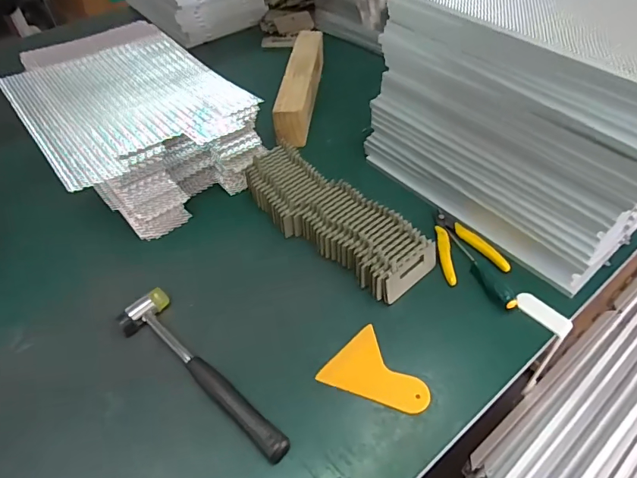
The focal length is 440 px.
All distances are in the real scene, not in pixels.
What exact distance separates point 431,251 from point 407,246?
46 mm

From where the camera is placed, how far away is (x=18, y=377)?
0.473 m

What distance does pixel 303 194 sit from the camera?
571 millimetres

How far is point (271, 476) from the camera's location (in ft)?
1.335

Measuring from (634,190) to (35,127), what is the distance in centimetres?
65.7

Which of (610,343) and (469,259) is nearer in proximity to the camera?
(469,259)

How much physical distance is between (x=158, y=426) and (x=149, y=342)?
0.096 meters

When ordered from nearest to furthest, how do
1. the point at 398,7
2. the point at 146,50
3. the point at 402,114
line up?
the point at 398,7 → the point at 402,114 → the point at 146,50

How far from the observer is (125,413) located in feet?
1.467

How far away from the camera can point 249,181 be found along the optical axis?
0.626 meters

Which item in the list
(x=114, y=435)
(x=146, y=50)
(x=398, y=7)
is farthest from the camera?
(x=146, y=50)

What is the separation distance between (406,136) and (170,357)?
41.6 cm

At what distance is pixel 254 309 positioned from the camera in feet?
1.874

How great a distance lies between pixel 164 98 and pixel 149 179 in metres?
0.118

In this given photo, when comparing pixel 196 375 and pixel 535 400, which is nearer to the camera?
pixel 196 375

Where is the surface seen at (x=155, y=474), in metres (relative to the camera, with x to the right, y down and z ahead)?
(-0.151, 0.217, 0.408)

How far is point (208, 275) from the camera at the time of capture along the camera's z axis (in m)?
0.559

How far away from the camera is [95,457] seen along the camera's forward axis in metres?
0.419

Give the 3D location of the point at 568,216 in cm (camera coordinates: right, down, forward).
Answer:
(27.3, -2.4, 48.4)

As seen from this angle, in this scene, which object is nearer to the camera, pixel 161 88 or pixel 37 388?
pixel 37 388

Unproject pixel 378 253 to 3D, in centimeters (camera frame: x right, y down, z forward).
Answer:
(6.8, 1.6, 50.5)

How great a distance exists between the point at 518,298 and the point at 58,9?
9.097 ft

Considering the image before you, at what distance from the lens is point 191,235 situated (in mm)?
594
